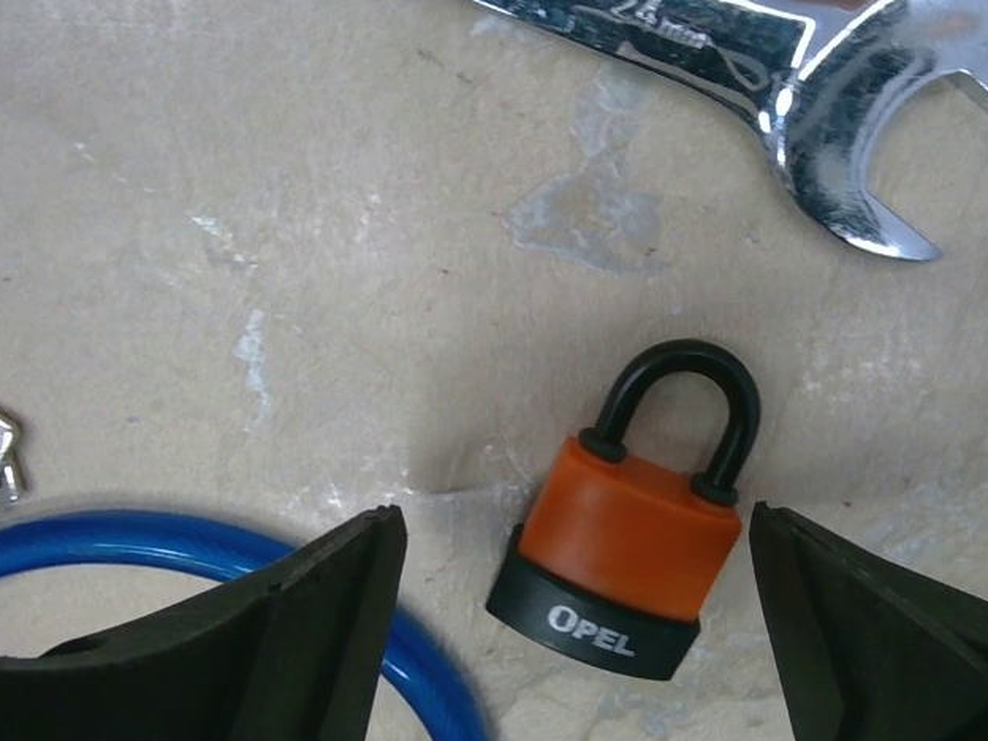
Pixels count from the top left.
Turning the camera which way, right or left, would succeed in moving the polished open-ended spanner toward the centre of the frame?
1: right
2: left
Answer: 1
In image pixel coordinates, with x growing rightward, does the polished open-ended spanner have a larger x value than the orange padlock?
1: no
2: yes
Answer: 2
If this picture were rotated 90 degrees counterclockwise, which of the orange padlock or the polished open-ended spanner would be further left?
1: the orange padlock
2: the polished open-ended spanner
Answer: 2
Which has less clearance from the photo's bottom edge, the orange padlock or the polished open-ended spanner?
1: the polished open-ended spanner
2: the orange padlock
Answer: 2
